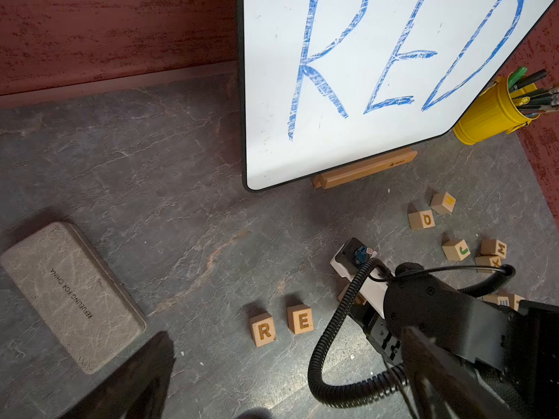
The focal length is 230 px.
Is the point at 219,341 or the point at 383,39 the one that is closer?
the point at 383,39

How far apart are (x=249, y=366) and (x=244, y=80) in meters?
0.344

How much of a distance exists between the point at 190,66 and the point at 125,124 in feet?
0.481

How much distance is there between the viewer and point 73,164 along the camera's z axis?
0.326 metres

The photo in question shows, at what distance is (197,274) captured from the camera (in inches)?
13.50

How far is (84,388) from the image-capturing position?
0.953 ft

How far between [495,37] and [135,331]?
0.565m

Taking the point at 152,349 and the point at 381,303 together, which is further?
the point at 381,303

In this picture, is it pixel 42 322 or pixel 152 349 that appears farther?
pixel 42 322

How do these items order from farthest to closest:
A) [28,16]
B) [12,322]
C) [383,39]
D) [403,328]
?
[12,322]
[28,16]
[383,39]
[403,328]

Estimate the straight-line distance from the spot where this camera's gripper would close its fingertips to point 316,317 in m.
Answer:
0.309

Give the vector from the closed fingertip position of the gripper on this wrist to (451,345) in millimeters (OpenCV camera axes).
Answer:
(117, 39, 66)

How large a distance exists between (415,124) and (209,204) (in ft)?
1.154

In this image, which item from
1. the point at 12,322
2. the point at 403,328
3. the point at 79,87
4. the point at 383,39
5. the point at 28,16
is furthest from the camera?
the point at 79,87

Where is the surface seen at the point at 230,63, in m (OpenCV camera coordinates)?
(-0.085, -0.242, 0.418)

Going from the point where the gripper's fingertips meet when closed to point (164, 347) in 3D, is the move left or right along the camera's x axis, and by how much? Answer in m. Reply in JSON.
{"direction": "left", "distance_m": 0.047}

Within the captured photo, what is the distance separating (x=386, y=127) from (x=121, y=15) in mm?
375

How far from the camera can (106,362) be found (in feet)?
0.897

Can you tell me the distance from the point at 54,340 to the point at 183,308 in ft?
0.472

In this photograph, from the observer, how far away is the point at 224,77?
405 mm

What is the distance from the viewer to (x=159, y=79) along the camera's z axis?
0.376m

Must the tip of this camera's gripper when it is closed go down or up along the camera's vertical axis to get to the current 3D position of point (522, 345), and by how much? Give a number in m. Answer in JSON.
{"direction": "down", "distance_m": 0.050}

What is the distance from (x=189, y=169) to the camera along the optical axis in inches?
14.35

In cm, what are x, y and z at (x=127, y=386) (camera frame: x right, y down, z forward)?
(-4.5, 4.9, 7.2)

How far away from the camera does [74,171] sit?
325mm

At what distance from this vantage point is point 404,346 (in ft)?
0.302

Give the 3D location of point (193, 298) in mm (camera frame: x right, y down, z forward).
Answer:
(-120, 117, 337)
